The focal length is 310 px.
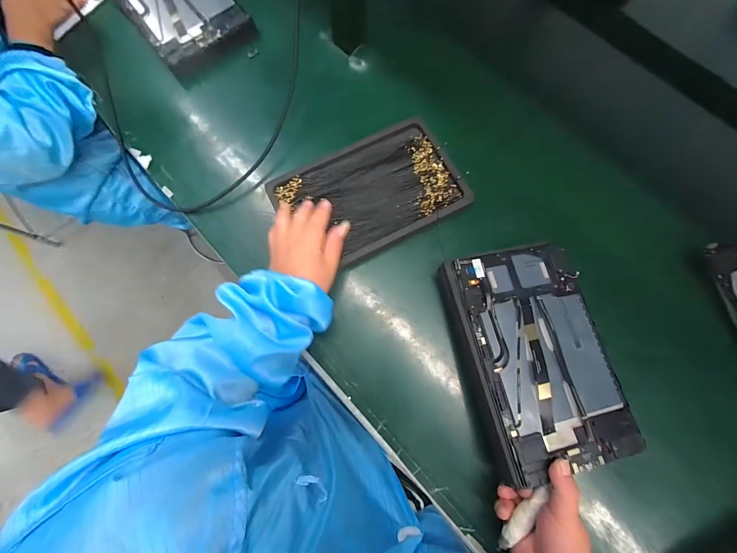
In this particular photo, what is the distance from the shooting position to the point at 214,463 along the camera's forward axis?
214mm

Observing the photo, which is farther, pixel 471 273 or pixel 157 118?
pixel 157 118

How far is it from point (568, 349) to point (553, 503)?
0.153 m

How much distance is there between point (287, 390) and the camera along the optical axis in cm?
52.8

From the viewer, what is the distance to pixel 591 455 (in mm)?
320

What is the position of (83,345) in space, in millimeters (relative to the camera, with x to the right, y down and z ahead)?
(-1095, 265, 1199)

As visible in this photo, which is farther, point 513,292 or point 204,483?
point 513,292

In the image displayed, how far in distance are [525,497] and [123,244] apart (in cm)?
148.5

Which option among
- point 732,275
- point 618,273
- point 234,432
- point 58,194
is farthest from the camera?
point 58,194

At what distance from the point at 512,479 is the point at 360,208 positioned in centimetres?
35.3

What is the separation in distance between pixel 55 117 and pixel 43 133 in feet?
0.099

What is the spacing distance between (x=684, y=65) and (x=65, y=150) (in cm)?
100.7

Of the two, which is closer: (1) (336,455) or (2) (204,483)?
(2) (204,483)

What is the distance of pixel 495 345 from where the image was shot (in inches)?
13.58

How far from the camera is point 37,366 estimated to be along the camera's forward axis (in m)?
1.112

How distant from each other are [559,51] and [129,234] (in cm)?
146.7

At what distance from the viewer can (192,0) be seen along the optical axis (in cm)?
50.6

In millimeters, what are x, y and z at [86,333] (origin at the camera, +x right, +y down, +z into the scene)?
(-1085, 218, 1201)

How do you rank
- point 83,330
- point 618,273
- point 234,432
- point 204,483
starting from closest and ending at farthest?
1. point 204,483
2. point 234,432
3. point 618,273
4. point 83,330

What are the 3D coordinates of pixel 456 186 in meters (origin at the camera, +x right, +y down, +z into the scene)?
(0.120, -0.124, 0.429)

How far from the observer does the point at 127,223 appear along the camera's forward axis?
71.4cm

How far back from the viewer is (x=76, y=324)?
3.948ft

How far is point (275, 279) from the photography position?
296 mm
